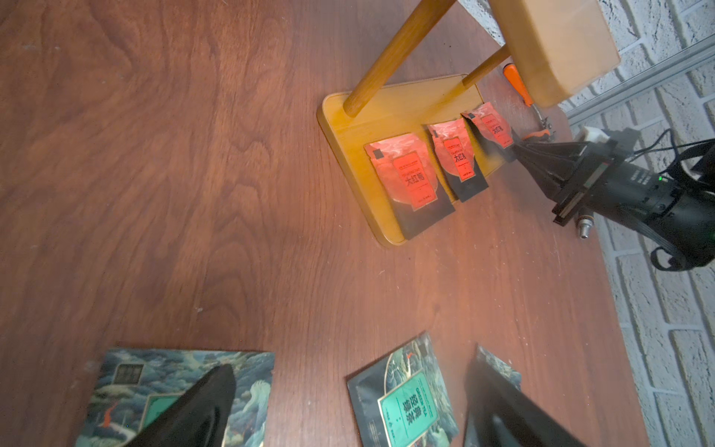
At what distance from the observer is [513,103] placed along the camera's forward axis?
0.475 meters

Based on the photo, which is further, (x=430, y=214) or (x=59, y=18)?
(x=430, y=214)

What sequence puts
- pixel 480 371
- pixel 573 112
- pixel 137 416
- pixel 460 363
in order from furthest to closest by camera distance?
pixel 573 112
pixel 460 363
pixel 137 416
pixel 480 371

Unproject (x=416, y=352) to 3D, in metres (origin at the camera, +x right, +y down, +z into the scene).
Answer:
(0.055, 0.099, 0.215)

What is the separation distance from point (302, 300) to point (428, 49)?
36.2cm

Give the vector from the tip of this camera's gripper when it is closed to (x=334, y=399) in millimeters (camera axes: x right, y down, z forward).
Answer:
(-12, 58, 75)

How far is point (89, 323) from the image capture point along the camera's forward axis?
0.118 meters

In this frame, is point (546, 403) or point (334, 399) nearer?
point (334, 399)

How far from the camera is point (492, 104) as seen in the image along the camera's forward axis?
1.387 ft

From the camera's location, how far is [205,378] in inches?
3.12

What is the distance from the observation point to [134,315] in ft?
0.417

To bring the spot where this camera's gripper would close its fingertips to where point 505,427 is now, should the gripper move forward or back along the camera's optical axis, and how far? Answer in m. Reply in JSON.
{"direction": "back", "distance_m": 0.023}

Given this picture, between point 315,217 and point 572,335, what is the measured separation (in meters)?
0.453

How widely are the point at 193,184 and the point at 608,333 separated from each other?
0.698 m

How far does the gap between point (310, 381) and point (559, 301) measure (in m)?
0.420

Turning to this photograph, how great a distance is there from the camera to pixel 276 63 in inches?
8.20

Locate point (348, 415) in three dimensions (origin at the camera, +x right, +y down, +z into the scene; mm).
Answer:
(-3, 120, 173)

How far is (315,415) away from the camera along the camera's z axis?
0.161 metres

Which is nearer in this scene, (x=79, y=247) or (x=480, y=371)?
(x=480, y=371)

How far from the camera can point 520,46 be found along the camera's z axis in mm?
104

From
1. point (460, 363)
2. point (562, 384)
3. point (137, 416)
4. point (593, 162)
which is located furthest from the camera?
point (562, 384)

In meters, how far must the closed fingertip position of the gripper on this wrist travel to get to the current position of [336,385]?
0.093

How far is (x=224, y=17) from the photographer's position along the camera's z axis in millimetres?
193

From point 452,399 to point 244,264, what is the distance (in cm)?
21.3

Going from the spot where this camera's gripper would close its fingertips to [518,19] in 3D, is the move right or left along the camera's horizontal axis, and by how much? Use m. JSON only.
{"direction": "right", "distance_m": 0.067}

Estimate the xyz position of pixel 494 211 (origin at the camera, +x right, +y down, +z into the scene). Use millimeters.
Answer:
(196, -24, 345)

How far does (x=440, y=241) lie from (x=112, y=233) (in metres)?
0.261
